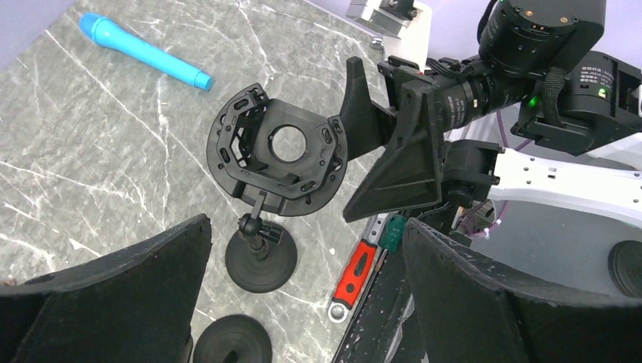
Operator: Could you check which is nearer to the camera, the spot at pixel (x=623, y=150) or the spot at pixel (x=347, y=20)? Format: JSON
Robot: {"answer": "spot at pixel (x=623, y=150)"}
Operator: Distance to the spot at pixel (x=26, y=249) exceeds distance to the spot at pixel (x=397, y=110) by how much in centimetres? Format: JSON
Robot: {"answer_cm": 16}
Operator: Determine whether the spot at pixel (x=20, y=59) is located at a distance greater than 30 centimeters from the camera. Format: JSON
Robot: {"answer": true}
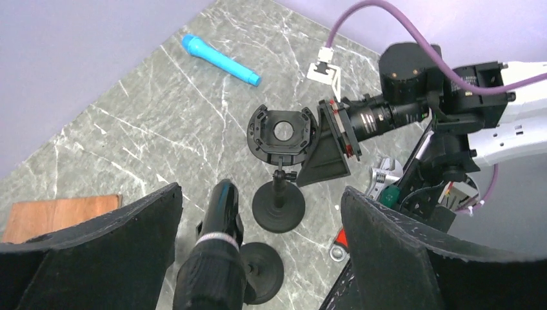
Operator: Could you check which is nearer to the camera, the spot at pixel (x=519, y=85) or the spot at pixel (x=179, y=72)? Format: JSON
Robot: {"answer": "spot at pixel (x=519, y=85)"}
Operator: Distance to the spot at pixel (x=133, y=28) exceeds distance to the spot at pixel (x=257, y=292) by how much in centimetres? Format: JSON
Robot: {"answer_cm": 17}
Operator: Determine whether the spot at pixel (x=151, y=159) is located at a distance greater than 100 centimeters from the camera. Format: JSON
Robot: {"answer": false}
